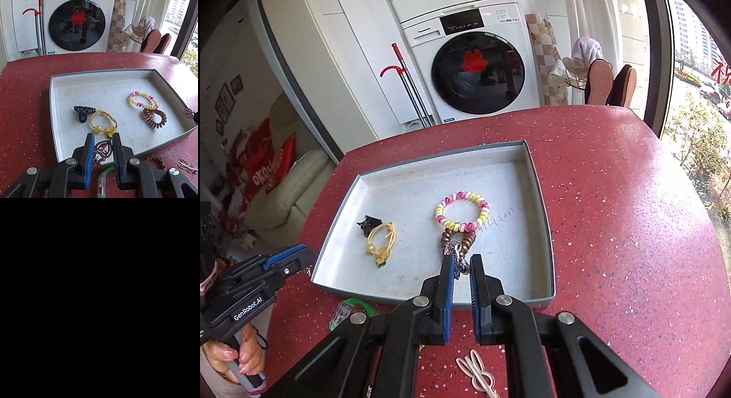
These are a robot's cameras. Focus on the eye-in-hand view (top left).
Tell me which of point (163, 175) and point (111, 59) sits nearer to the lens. point (163, 175)
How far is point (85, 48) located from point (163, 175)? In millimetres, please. approx. 1217 mm
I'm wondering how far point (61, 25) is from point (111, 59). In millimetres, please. approx. 769 mm
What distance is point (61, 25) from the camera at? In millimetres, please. approx. 912 mm
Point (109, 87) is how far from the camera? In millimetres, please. approx. 313 mm
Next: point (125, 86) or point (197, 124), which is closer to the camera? point (197, 124)
